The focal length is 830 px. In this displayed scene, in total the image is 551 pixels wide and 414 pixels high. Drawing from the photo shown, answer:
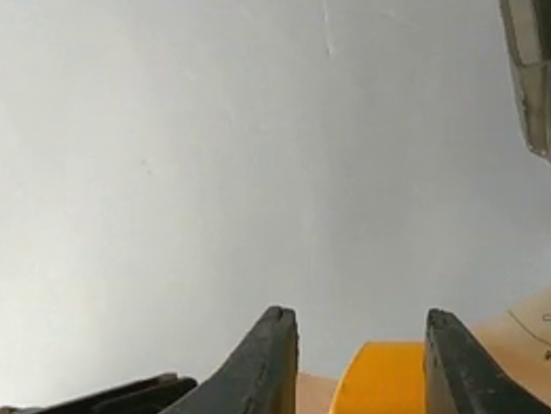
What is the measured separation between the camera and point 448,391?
10.1 cm

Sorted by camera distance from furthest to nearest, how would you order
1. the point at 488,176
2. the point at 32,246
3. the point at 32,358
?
the point at 32,358 → the point at 32,246 → the point at 488,176

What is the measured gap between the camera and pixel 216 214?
84.5cm

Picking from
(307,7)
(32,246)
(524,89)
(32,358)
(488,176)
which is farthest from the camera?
(32,358)

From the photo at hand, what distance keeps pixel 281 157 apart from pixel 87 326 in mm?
293

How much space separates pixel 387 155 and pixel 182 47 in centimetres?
21.7

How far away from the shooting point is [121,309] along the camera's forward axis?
35.71 inches

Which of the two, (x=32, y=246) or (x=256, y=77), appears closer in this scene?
(x=256, y=77)

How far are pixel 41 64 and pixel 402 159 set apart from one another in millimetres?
345

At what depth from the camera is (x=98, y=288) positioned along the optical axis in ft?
2.935

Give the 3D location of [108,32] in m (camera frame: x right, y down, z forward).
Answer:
(-0.147, -0.155, 0.763)

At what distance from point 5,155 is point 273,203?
25.9 cm

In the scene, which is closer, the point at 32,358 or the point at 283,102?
the point at 283,102

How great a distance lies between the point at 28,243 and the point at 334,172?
1.051 ft

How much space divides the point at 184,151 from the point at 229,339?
22.7 cm

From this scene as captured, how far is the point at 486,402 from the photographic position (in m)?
0.095

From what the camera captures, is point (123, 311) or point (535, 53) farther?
point (123, 311)

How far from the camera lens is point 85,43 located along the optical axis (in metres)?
0.769

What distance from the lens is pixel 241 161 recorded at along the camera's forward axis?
81.6cm

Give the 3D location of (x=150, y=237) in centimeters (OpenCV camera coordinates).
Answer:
(-12.4, 3.1, 86.3)

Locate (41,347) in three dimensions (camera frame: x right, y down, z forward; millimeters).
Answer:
(-253, 153, 935)

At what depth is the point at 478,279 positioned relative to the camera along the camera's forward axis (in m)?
0.866

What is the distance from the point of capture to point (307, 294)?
0.886 metres
